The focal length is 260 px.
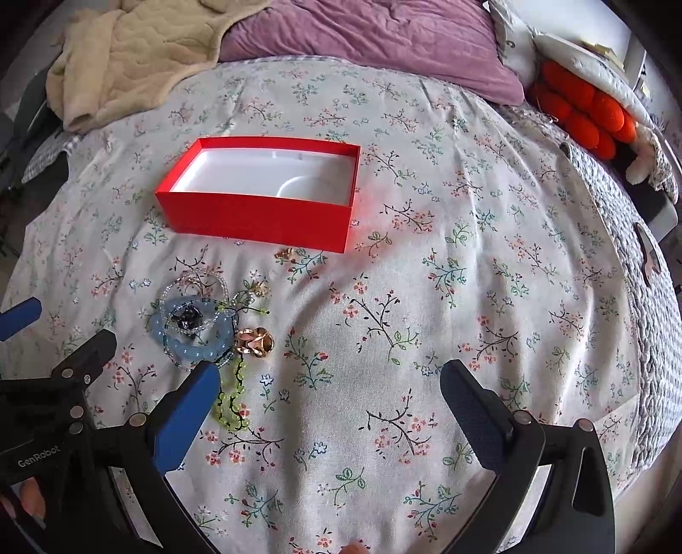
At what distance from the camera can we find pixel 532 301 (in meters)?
0.21

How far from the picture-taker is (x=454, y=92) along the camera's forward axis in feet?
1.21

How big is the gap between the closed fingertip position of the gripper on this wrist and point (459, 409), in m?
0.07

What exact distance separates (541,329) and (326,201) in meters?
0.24

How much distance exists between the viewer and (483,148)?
0.32m

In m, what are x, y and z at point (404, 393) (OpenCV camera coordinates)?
(0.051, 0.076, 0.174)

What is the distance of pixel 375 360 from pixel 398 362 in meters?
0.02

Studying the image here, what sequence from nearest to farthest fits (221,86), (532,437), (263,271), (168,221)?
(532,437) → (263,271) → (168,221) → (221,86)

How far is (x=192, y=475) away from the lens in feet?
0.44

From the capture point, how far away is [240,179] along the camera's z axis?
0.23 m

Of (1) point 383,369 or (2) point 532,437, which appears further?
(1) point 383,369

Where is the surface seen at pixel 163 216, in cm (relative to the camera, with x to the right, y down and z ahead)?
(-18.7, -7.9, 23.8)

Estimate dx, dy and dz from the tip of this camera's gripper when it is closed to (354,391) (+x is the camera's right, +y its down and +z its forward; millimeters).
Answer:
(13, 36, 45)

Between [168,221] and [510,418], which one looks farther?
[168,221]

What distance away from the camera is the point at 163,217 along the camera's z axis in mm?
238

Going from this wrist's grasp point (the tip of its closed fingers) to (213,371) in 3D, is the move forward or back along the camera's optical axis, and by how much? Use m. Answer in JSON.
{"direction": "back", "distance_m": 0.030}

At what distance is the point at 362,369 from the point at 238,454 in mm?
111

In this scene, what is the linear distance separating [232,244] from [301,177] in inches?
3.56

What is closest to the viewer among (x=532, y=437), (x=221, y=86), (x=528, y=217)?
(x=532, y=437)

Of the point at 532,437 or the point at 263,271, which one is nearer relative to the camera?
the point at 532,437

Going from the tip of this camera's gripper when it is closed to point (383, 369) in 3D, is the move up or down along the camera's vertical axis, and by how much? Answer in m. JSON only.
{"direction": "down", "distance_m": 0.023}

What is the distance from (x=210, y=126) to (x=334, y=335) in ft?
1.23

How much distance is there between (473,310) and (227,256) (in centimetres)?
22.6

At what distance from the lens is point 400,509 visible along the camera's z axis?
13.1 cm

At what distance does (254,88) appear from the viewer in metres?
0.34

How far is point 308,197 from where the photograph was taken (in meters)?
0.22

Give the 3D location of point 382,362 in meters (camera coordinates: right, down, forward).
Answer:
(0.036, 0.055, 0.186)
